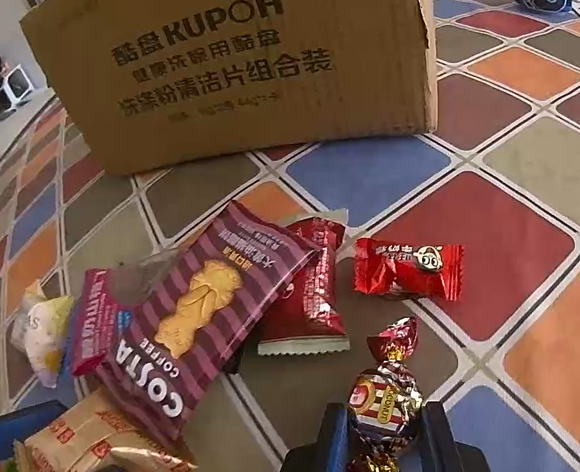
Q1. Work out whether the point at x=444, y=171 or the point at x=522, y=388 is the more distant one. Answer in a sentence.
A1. Of the point at x=444, y=171 and the point at x=522, y=388, the one sitting further away is the point at x=444, y=171.

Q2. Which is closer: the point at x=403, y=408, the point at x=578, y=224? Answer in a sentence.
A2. Comparing the point at x=403, y=408 with the point at x=578, y=224, the nearer to the camera is the point at x=403, y=408.

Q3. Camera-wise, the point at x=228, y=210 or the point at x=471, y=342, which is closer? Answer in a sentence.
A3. Measured from the camera, the closer of the point at x=228, y=210 and the point at x=471, y=342 is the point at x=471, y=342.

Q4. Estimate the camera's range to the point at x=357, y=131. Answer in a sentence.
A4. The distance between the lens and the point at x=357, y=131 is 0.206 m.

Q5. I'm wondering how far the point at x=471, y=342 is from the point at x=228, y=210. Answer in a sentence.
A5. distance from the point at x=228, y=210 to the point at x=471, y=342 is roughly 0.105 m

